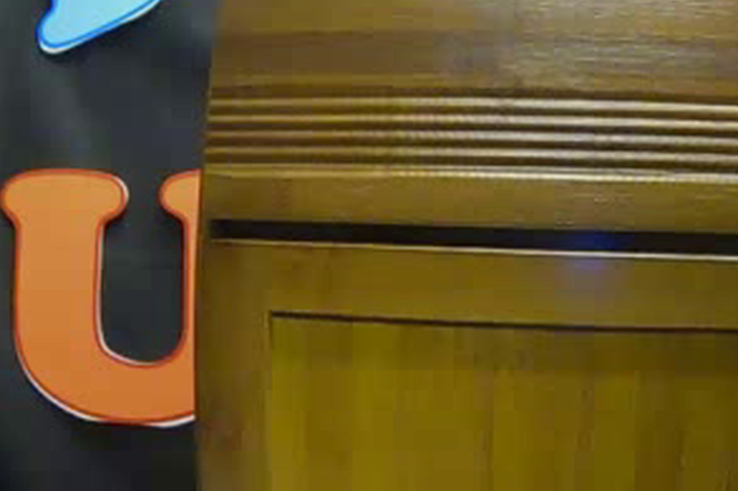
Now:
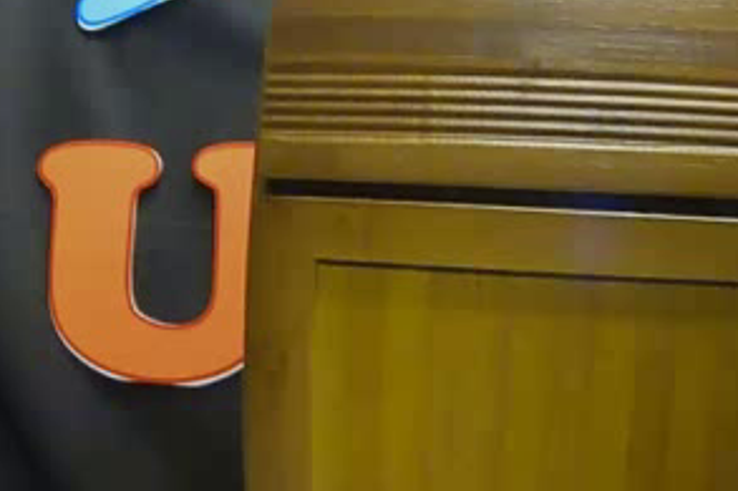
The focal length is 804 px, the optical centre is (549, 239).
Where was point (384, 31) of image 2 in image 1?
[342, 46]
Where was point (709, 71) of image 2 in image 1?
[714, 86]
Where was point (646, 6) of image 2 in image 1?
[641, 12]
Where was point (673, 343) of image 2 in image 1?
[681, 399]
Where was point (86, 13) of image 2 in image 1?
[48, 35]
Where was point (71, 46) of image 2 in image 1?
[33, 70]
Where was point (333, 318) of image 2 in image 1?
[292, 376]
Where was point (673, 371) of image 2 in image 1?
[681, 429]
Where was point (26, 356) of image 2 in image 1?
out of view
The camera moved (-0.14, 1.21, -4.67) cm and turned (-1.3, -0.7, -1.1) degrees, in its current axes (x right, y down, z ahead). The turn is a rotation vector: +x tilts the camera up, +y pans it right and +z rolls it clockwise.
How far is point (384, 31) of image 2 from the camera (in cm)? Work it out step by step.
Same point in image 1: (342, 46)
Lens distortion: too large to triangulate
Depth by eye ≈ 35.0 cm
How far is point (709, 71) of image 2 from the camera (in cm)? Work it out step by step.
Same point in image 1: (714, 86)
Lens distortion: too large to triangulate
Depth by eye ≈ 35.2 cm
